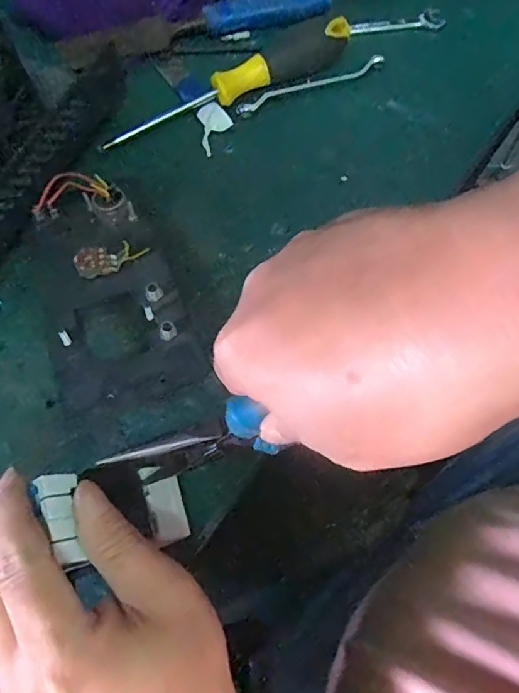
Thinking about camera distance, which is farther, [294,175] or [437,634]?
[294,175]

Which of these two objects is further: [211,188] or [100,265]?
[211,188]

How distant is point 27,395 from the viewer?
29.9 cm

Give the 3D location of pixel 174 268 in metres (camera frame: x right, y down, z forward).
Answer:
(-0.054, -0.050, 0.319)

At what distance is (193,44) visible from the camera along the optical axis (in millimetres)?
401

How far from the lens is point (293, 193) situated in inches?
13.92

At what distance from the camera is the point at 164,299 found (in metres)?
0.305

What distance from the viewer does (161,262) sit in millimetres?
319

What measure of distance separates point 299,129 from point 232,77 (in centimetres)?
6.3

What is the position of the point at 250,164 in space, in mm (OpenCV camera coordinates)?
(-7, -133, 363)

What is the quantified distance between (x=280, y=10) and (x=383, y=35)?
87mm

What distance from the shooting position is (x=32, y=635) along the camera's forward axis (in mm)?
167

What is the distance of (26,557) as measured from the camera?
0.175 metres

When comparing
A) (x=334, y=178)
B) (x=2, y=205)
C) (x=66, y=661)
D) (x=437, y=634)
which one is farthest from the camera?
(x=334, y=178)

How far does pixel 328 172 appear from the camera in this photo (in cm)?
35.8

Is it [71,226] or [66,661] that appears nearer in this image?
[66,661]

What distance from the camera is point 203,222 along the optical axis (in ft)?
1.130

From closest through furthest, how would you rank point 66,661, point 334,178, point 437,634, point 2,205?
point 66,661, point 437,634, point 2,205, point 334,178

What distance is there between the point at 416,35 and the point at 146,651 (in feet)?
1.502

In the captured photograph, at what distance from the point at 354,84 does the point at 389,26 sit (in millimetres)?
73

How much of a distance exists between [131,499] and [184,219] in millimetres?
194

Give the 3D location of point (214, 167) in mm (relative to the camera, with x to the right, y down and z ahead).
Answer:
(-33, -131, 363)
